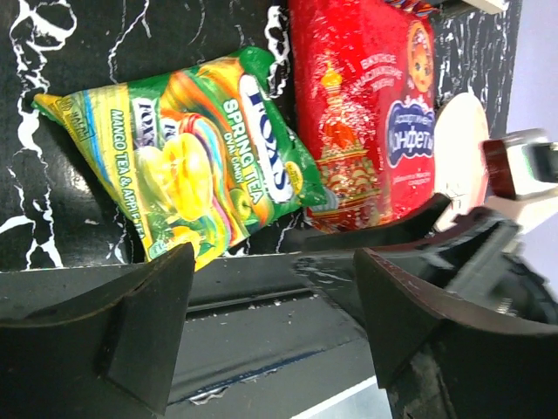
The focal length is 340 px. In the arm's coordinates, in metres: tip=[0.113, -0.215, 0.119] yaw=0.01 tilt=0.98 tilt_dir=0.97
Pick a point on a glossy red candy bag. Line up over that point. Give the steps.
Glossy red candy bag: pixel (364, 51)
Spot straight below the gripper: (193, 232)
Offset right in the picture ≈ 0.139 m
Offset up in the picture ≈ 0.133 m
Picture right, in the arm's axes = (cos(yaw), sin(yaw)) = (cos(0.01), sin(0.01)) = (1.000, 0.010)
Picture up, in the arm's axes = (-sin(yaw), cos(yaw)) = (-0.010, 1.000)
Move = offset right × picture right + offset up × picture up = 0.139 × (1.000, 0.010) + 0.133 × (-0.010, 1.000) = (0.138, 0.134) m
Goal = tip + move = (0.113, -0.215) + (0.138, 0.134) = (0.251, -0.081) m
Distance to move = √(0.138² + 0.134²) = 0.192 m
Already lined up (within 0.02 m)? 0.192 ≥ 0.02, so no
